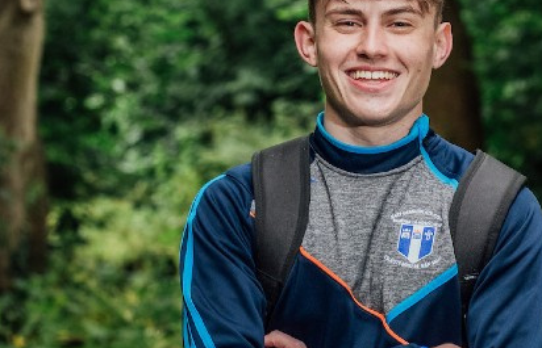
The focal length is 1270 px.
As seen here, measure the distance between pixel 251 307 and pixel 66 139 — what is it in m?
11.5

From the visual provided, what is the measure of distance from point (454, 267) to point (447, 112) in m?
8.58

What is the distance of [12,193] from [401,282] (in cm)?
798

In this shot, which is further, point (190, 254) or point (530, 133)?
point (530, 133)

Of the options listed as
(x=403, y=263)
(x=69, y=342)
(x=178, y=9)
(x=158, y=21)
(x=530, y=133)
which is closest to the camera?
(x=403, y=263)

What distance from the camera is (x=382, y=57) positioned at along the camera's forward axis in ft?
7.14

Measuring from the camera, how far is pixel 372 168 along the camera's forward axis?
2247mm

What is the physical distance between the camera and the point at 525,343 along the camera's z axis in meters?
2.11

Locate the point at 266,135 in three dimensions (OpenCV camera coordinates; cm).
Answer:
(-7, -58, 1923)

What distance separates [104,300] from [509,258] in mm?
7759

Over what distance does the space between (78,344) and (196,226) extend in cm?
659

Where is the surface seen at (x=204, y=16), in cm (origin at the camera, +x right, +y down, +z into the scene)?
(-115, -275, 2228)

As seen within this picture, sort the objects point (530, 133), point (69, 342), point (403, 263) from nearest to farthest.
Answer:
point (403, 263), point (69, 342), point (530, 133)

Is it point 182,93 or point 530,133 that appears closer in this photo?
point 530,133

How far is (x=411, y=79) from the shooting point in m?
2.20

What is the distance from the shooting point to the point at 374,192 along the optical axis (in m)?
2.22

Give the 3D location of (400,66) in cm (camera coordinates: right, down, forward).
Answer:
(22, -19, 219)

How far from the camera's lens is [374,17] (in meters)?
2.19

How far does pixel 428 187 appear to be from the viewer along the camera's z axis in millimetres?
2212

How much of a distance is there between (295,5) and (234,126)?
2465mm

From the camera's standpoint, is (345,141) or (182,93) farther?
(182,93)

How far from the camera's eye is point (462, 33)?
1083 centimetres

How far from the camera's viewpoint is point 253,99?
68.9 ft
